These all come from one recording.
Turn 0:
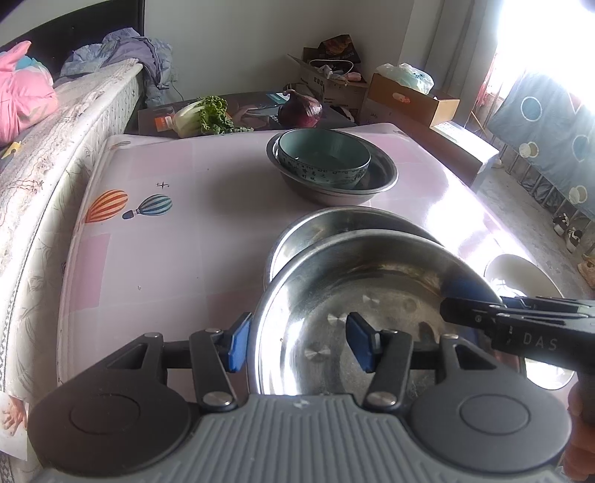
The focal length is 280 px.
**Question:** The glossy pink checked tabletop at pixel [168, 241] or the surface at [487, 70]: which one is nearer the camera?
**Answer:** glossy pink checked tabletop at pixel [168, 241]

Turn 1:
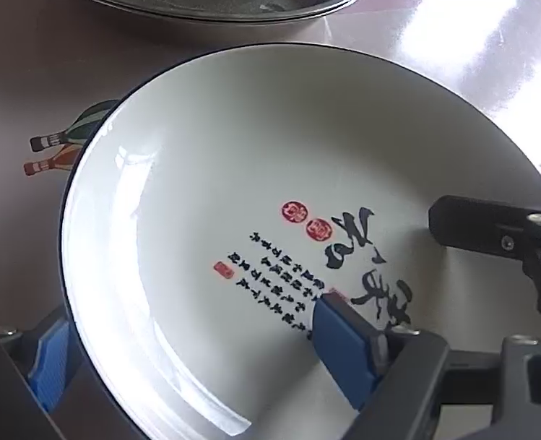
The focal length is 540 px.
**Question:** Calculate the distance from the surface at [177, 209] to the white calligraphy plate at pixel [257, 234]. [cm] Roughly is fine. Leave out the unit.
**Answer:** 3

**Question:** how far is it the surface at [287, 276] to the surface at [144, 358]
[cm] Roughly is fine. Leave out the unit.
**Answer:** 6

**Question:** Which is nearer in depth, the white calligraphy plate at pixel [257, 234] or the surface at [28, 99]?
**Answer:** white calligraphy plate at pixel [257, 234]

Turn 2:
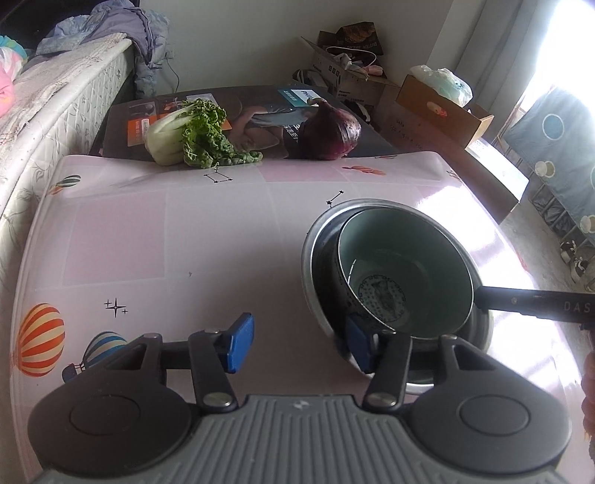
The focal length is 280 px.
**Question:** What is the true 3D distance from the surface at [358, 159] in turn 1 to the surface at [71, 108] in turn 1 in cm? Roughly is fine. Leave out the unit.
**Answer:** 12

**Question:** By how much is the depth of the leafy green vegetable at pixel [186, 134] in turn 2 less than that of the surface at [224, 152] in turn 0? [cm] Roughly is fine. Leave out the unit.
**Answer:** 9

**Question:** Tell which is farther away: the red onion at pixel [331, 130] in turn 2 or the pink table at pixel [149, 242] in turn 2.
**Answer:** red onion

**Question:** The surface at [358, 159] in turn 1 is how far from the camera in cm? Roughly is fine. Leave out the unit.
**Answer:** 21

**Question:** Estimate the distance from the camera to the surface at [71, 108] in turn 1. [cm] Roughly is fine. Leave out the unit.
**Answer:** 22

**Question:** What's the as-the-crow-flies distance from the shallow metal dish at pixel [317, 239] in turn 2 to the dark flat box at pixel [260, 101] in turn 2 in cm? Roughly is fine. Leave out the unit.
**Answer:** 48

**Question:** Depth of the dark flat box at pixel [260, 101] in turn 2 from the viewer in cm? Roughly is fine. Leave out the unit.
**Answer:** 53

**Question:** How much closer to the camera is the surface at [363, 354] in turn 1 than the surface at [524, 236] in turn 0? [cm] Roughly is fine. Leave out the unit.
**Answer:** 117

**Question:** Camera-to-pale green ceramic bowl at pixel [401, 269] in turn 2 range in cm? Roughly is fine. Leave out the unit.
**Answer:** 22

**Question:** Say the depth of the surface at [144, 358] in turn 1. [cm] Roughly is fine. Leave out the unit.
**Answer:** 15

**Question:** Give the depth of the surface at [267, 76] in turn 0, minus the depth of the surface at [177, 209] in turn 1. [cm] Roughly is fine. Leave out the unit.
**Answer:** 139

